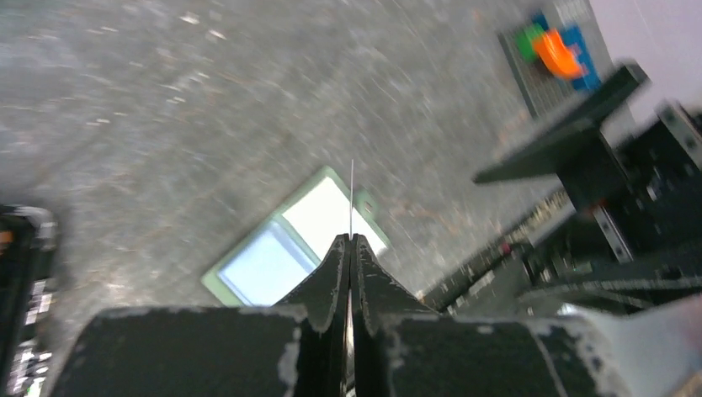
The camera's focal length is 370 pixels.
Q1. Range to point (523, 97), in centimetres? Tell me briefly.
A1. Approximately 49.9 cm.

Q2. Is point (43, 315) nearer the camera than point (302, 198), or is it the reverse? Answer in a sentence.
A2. Point (43, 315) is closest.

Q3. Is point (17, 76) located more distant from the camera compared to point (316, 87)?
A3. no

